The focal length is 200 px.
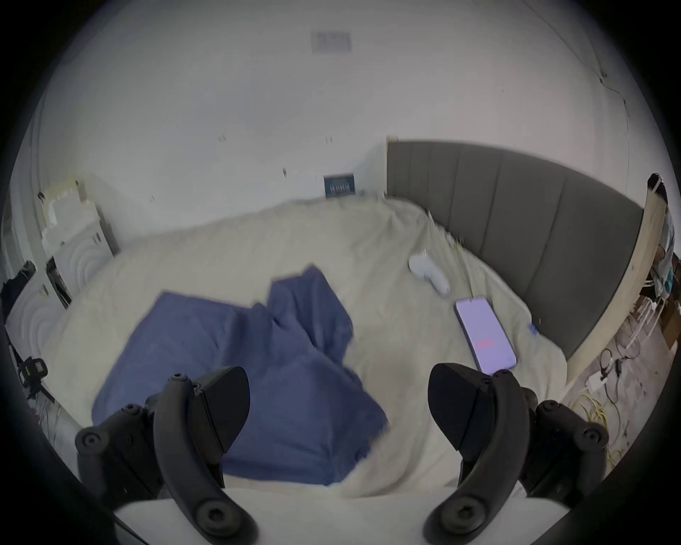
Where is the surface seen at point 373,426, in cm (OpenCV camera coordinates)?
(4.2, 19.7, 20.8)

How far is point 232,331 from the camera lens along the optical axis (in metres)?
0.322

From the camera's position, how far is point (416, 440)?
19.1 centimetres

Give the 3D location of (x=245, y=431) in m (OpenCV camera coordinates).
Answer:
(-0.130, 0.216, 0.199)

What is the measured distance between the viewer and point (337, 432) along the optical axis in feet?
0.661

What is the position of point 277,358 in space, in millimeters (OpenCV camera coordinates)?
(-102, 139, 297)

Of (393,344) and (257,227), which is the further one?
(257,227)

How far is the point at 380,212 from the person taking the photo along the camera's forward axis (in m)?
0.748

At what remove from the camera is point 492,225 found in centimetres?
36.9

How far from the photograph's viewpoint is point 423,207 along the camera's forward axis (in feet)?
2.235

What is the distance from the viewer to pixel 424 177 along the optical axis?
2.100ft

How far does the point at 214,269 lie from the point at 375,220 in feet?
1.839

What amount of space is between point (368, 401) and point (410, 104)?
138.6 cm

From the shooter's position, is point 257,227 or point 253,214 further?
point 253,214

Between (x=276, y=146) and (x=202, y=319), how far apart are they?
987 mm

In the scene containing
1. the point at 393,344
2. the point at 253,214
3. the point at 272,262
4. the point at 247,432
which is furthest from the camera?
the point at 253,214

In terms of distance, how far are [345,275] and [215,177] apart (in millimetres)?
1070

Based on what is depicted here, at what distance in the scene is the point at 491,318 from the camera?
31.2cm

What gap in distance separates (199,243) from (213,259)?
0.249 m

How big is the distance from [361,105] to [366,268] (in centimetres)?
100.0

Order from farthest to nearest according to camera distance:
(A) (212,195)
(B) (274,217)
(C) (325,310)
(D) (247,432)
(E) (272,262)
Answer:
(A) (212,195) > (B) (274,217) > (E) (272,262) > (C) (325,310) > (D) (247,432)

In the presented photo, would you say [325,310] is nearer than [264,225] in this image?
Yes

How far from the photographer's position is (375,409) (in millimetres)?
227
